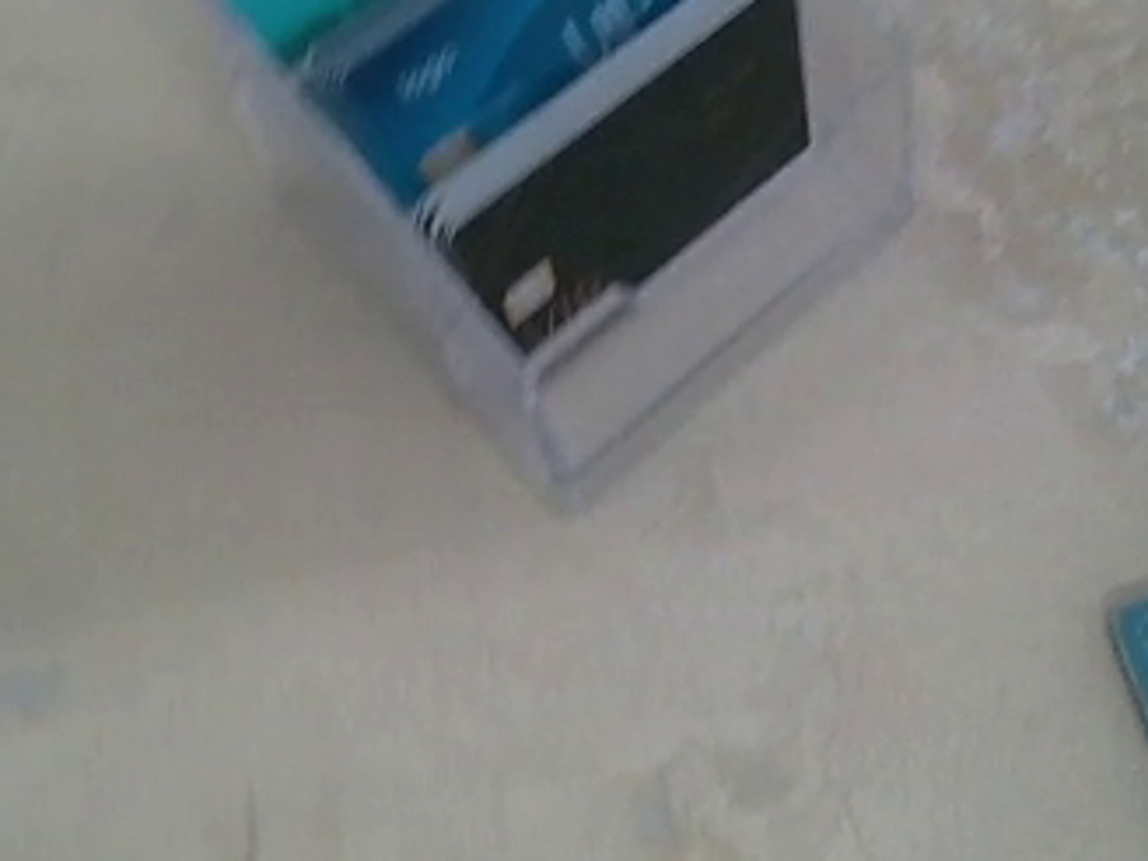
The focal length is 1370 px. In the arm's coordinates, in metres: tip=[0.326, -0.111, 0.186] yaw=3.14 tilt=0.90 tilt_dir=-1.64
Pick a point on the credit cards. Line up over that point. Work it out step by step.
Credit cards: pixel (561, 26)
Where the gripper would land: (507, 849)
Offset right in the image ≈ 0.005 m
Offset up in the image ≈ 0.141 m
Image right, in the arm's axes = (cos(yaw), sin(yaw)) = (cos(3.14), sin(3.14)) = (-1.000, 0.002)
Image up, in the arm's axes = (-sin(yaw), cos(yaw)) = (-0.002, -1.000)
Move = offset right * image right + offset up * image up = 0.005 * (-1.000, 0.002) + 0.141 * (-0.002, -1.000) = (-0.005, -0.141) m
Target = tip + move = (0.326, -0.111) + (-0.005, -0.141) = (0.321, -0.252) m
Distance to move = sqrt((-0.005)^2 + (-0.141)^2) = 0.141 m
Already lined up (within 0.02 m)? 0.141 >= 0.02, so no
